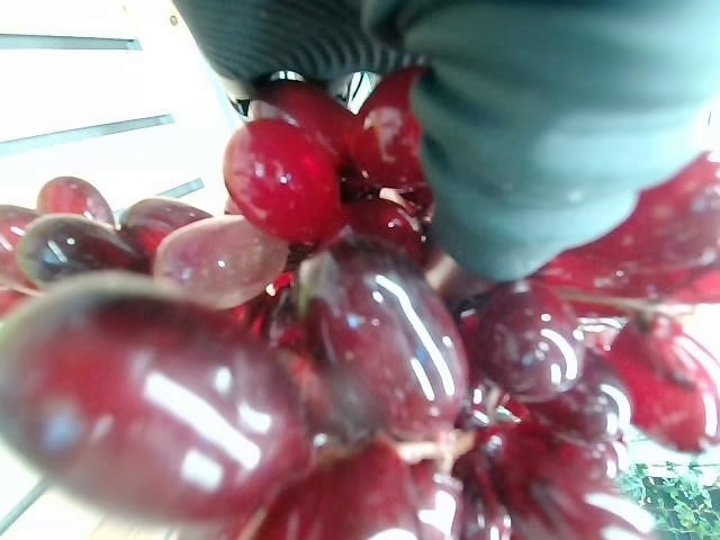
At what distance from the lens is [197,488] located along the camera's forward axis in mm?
60

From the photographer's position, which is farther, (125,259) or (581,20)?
(125,259)

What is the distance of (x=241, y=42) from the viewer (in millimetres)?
66

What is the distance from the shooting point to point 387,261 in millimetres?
65

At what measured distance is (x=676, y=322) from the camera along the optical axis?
71 mm

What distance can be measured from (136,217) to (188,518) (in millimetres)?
71

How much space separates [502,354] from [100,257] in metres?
0.09

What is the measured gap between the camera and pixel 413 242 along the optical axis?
74mm

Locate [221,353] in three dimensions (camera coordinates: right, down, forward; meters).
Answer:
(-0.027, 0.012, 0.065)

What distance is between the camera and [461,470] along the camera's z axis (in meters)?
0.08

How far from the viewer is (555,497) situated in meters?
0.07

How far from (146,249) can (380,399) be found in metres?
0.07

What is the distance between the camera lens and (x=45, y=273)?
0.258 ft

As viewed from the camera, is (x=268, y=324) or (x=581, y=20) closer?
(x=581, y=20)

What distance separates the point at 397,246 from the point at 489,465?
0.05 meters

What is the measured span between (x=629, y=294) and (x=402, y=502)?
0.201 feet

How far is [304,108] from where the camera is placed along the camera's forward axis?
75mm

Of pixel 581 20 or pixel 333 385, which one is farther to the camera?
pixel 333 385

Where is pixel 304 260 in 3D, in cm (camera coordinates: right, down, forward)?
(-1.4, -0.6, 7.7)

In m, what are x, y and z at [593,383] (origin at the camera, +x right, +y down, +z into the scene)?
(0.047, 0.019, 0.074)
